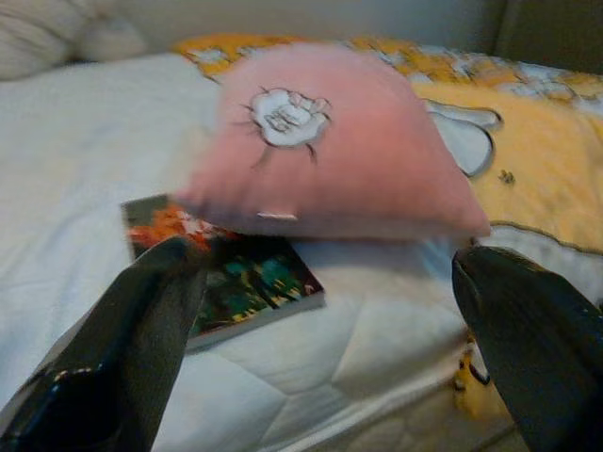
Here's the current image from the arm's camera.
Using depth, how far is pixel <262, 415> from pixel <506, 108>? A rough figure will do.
502 mm
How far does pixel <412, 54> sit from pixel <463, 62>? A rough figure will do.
155 mm
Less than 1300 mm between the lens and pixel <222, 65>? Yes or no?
yes
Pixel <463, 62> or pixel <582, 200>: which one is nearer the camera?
pixel <582, 200>
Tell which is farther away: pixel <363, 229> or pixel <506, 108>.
pixel <506, 108>
